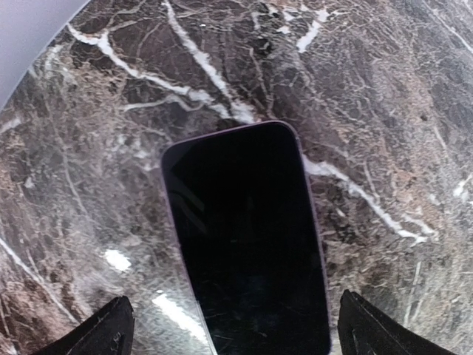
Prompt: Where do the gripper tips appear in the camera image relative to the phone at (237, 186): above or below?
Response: below

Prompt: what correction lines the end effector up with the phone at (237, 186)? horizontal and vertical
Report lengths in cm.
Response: 0 right, then 3 up

